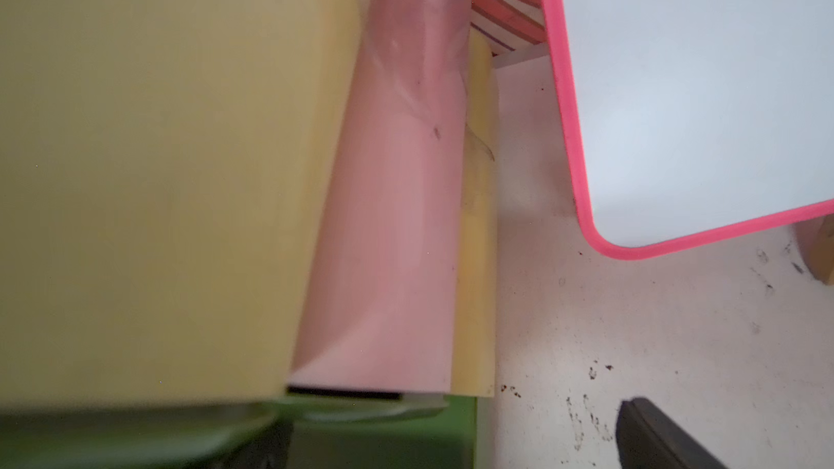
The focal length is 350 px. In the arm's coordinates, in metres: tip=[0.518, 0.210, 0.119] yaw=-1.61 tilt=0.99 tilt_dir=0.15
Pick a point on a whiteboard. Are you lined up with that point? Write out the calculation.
Whiteboard: pixel (762, 43)
Spot straight below the gripper: (515, 422)
Gap right in the picture ≈ 0.099 m
Gap up in the picture ≈ 0.096 m
Picture right, in the arm's axes = (cos(yaw), sin(yaw)) = (cos(-1.61), sin(-1.61)) = (-0.039, -0.999)
Picture up, in the arm's axes = (-sin(yaw), cos(yaw)) = (0.999, -0.039)
Move = gap right × picture right + gap up × picture up = 0.099 × (-0.039, -0.999) + 0.096 × (0.999, -0.039) = (0.092, -0.103) m
Target = tip + move = (0.518, 0.210) + (0.092, -0.103) = (0.610, 0.107) m
Length of the move = √(0.092² + (-0.103)²) = 0.138 m
Lined up (within 0.02 m)? 0.138 ≥ 0.02, so no
